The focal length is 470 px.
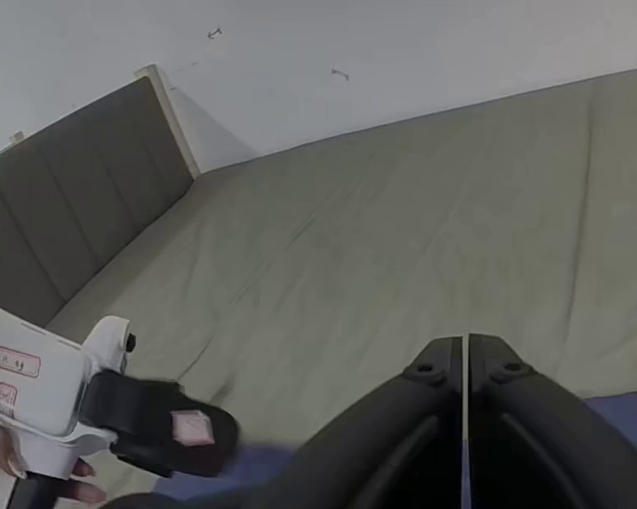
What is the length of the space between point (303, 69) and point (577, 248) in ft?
3.12

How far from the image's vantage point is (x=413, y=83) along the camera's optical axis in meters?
1.14

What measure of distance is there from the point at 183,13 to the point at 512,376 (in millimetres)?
1436

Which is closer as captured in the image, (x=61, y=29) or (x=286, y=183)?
(x=286, y=183)

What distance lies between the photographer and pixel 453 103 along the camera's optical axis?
44.89 inches

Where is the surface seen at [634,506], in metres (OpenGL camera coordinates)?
(0.038, -0.037, -0.048)

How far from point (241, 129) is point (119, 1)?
0.59 m

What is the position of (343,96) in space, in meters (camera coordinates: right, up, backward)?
(0.059, 0.429, -1.233)

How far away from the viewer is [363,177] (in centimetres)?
96.1

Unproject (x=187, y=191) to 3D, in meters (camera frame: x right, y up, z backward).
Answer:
(-0.418, 0.183, -1.458)

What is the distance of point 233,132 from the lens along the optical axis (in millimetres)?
1420

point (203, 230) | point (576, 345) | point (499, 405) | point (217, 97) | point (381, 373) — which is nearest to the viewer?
point (499, 405)

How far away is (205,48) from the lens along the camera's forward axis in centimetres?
128.8

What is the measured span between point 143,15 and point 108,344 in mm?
1303

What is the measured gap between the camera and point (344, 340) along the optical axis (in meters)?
0.56

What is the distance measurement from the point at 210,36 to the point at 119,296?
2.559ft

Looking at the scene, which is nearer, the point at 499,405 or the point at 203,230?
the point at 499,405

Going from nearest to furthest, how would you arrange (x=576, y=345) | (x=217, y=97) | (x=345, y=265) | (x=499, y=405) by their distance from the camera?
1. (x=499, y=405)
2. (x=576, y=345)
3. (x=345, y=265)
4. (x=217, y=97)

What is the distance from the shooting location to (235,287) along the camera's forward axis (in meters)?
0.78

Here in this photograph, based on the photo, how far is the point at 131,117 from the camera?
50.26 inches

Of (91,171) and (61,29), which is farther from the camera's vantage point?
(61,29)

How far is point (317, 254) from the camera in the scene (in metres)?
0.77

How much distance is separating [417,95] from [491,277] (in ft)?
2.52
